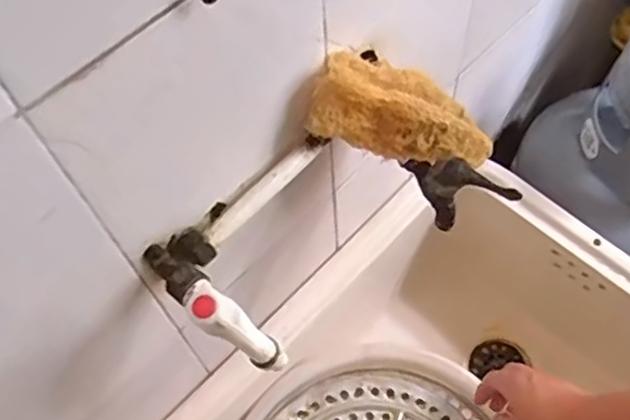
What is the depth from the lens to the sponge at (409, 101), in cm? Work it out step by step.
Edges: (311, 88), (491, 143)
Physical span parallel to the image plane ≈ 14.9 cm
Span in the image = sqrt((491 - 311)^2 + (143 - 88)^2) = 188 px
Focal length ≈ 650 px
Distance from the camera = focal length * physical span / span in the image = 650 * 14.9 / 188 = 51.5 cm
